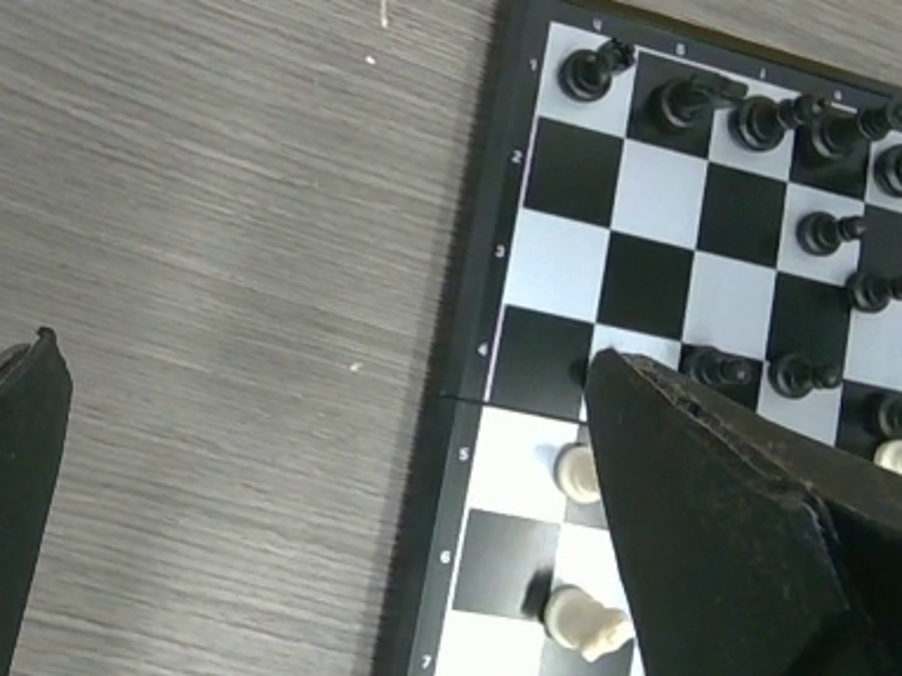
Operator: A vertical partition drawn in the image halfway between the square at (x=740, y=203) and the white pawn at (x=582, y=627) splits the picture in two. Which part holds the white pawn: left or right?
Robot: left
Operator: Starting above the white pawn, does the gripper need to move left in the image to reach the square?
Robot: no
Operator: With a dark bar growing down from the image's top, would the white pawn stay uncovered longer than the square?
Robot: yes
